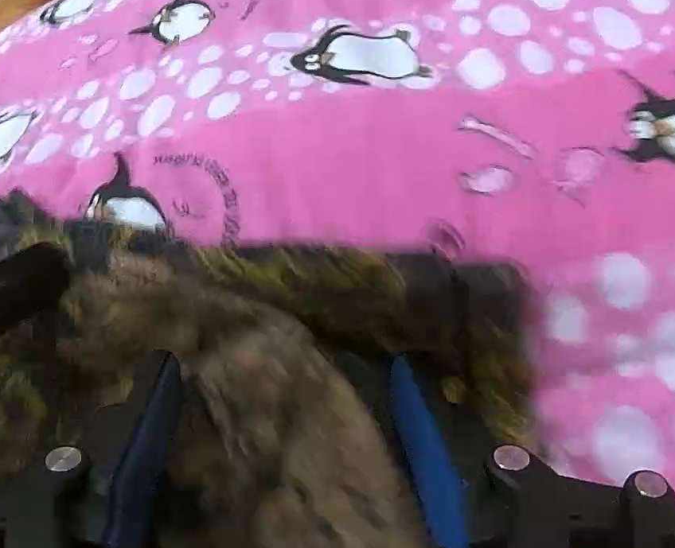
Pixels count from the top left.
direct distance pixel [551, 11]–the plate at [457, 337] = Not found
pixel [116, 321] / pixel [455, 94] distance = 13 cm
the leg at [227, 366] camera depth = Can't see any leg
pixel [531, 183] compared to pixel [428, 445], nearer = Pixel [428, 445]
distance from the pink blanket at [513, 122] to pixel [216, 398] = 12 cm
